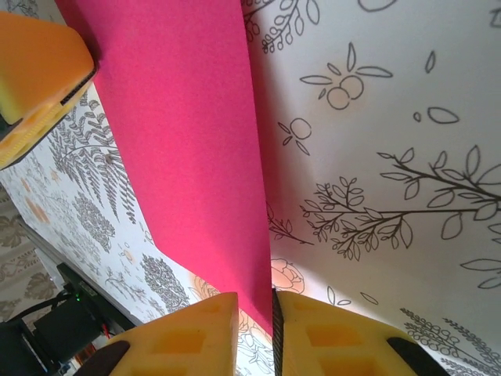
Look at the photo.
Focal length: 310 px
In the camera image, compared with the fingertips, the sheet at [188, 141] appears higher.
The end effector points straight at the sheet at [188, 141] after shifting 0.9 inches left and 1.7 inches up.
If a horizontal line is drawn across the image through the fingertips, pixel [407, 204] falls above it.
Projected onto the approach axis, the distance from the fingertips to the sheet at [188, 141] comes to 1.2 inches.
